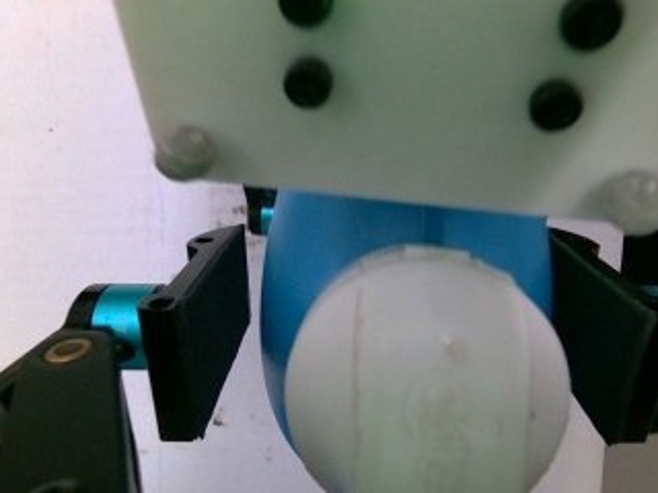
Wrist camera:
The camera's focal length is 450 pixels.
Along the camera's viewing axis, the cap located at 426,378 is 5.7 cm out.
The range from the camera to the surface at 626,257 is 40.3 cm.
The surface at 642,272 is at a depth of 39.1 cm.
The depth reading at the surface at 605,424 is 7.9 cm.
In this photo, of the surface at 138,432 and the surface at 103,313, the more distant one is the surface at 138,432.
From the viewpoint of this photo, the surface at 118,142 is 30.5 cm away.
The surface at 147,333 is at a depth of 7.8 cm.
